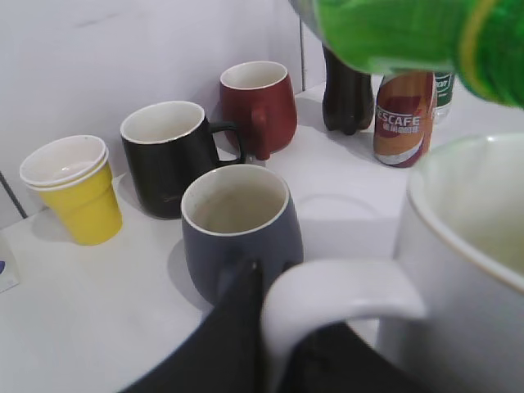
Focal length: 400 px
Q: Hey, which is nearer the camera, the handle at [221, 126] or the bottle at [348, 104]?
A: The handle.
Q: Set the gripper width for the red mug: how wide is it?
A: 0.085 m.
